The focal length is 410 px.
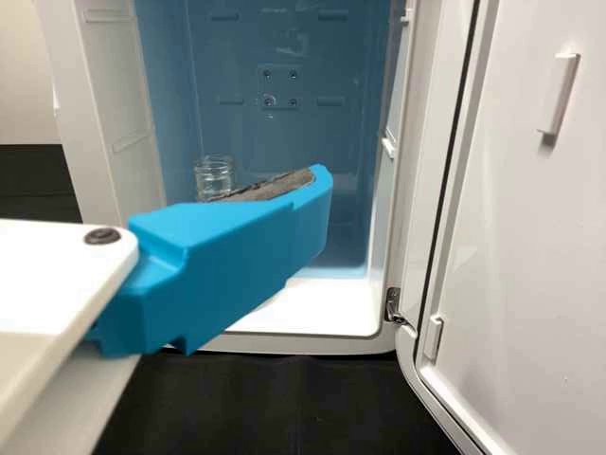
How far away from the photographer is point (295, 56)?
45.2 cm

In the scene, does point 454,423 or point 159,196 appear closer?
point 454,423

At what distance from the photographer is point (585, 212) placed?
0.185 metres

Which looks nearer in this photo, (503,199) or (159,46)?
(503,199)

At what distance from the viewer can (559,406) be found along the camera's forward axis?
0.704ft

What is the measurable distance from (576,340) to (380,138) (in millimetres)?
215

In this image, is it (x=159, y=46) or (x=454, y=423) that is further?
(x=159, y=46)

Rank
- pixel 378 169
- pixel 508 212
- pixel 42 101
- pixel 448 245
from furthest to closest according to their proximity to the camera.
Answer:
pixel 42 101 → pixel 378 169 → pixel 448 245 → pixel 508 212

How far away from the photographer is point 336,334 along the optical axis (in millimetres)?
367

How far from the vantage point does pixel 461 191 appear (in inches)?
10.05

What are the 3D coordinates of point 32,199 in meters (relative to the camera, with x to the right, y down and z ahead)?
(-0.441, -0.048, 0.689)

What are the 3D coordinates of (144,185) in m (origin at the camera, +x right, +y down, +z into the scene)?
(-0.136, -0.038, 0.365)

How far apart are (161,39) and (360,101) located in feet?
0.713

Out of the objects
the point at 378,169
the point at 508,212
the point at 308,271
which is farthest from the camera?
the point at 308,271

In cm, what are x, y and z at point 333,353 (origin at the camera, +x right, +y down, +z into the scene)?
(3.2, 11.4, 37.8)

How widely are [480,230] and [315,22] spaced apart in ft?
0.993

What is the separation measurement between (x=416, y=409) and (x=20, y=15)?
0.965 meters

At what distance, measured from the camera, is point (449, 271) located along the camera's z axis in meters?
0.279

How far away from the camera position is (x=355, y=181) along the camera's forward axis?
0.519 metres

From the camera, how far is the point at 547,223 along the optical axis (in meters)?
0.204

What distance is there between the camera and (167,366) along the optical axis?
37.3 centimetres

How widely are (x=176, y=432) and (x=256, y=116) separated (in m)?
0.336

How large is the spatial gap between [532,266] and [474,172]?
0.202 ft
